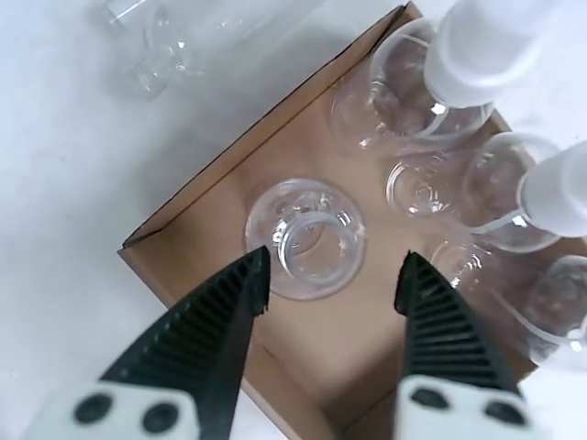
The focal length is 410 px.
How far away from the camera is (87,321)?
213 millimetres

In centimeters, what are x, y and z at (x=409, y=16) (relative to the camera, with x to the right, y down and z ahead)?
(4.9, -9.3, 19.0)

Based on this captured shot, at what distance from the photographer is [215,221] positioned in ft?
0.72

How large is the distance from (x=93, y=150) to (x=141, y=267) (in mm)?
78

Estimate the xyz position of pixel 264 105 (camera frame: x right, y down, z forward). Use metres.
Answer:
(-0.019, -0.060, 0.218)

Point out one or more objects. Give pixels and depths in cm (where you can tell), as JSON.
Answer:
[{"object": "uncapped bottle", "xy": [307, 240], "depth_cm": 22.5}, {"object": "loose clear bottle", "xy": [184, 38]}]

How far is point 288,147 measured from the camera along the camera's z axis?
222 mm

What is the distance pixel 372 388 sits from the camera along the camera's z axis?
0.752 ft

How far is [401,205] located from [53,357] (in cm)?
19.9

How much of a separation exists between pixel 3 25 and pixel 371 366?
261 millimetres

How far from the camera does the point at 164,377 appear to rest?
0.09 metres

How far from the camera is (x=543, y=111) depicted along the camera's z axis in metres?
0.23

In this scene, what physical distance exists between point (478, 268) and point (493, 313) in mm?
26

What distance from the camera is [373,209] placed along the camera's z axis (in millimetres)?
227

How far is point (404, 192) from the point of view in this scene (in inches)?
8.95
